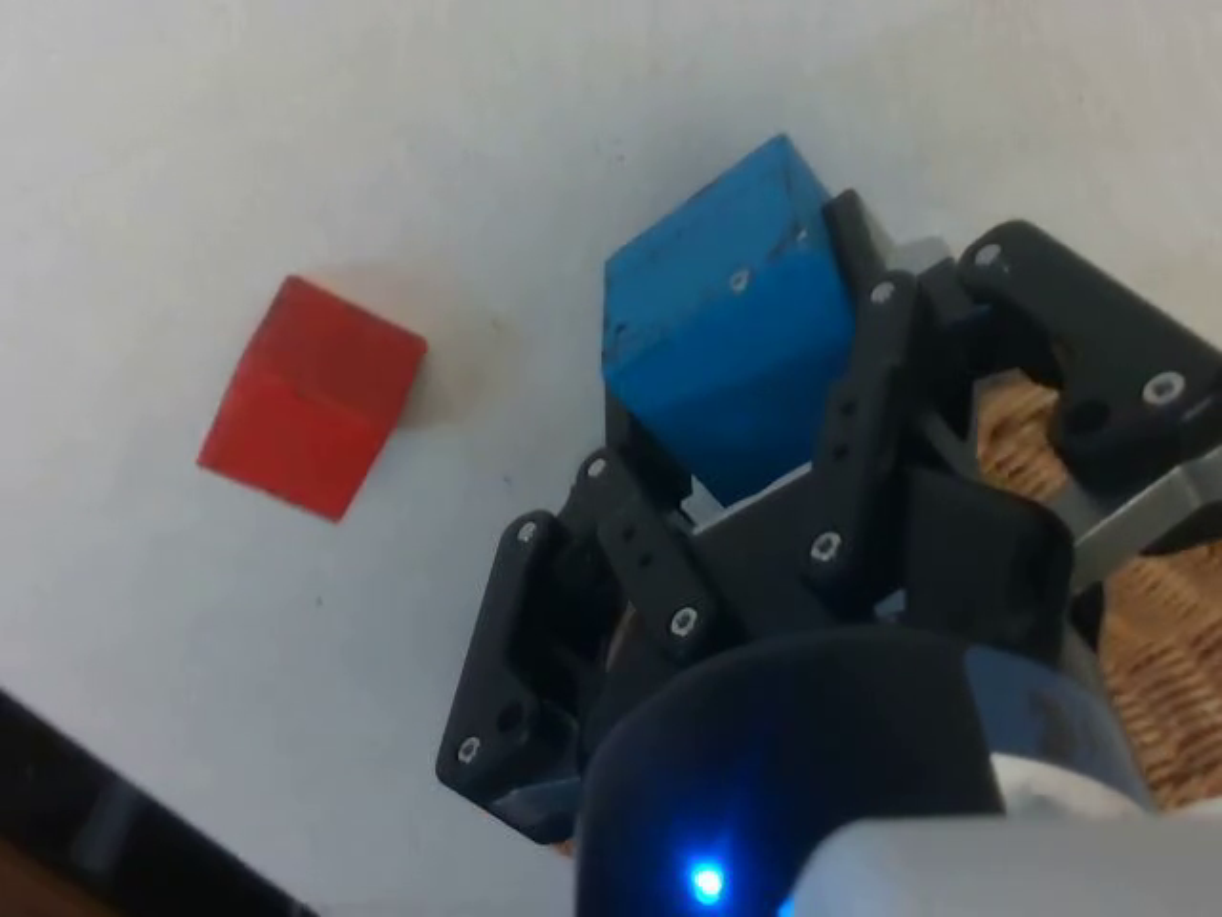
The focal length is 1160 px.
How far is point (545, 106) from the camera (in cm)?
33.0
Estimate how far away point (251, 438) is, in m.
0.36
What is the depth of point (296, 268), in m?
0.38
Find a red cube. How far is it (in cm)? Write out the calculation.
Pixel: (312, 396)
Opposite edges: (270, 494), (358, 308)
Apparent size = √((358 - 270)² + (494 - 308)²) = 206 px
Real size ≈ 6.6 cm
Depth = focal length × real size / apparent size = 1160 × 6.6 / 206 = 37.2 cm
